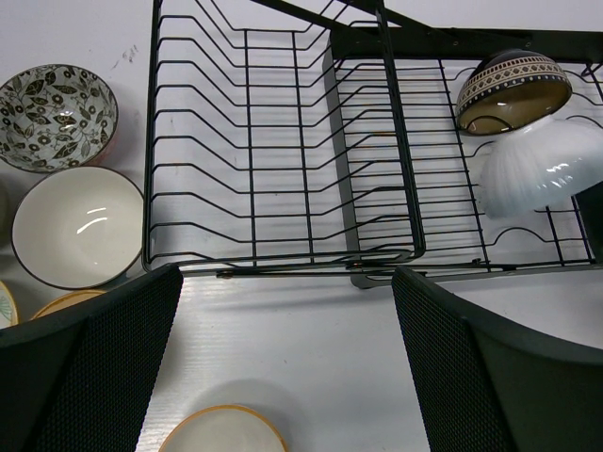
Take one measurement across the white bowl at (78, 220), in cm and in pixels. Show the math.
Actual size ≈ 11.1 cm
Edge pixels: (77, 168), (77, 288)
Size in the image = 288 - 168 = 120 px
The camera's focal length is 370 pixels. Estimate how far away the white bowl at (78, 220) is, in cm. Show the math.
Distance = focal length × actual size / size in the image = 370 × 11.1 / 120 = 34.2 cm
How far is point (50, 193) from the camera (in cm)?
33.3
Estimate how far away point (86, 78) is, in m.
0.371
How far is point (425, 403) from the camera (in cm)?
11.2
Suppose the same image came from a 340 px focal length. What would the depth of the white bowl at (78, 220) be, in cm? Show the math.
Distance = focal length × actual size / size in the image = 340 × 11.1 / 120 = 31.4 cm
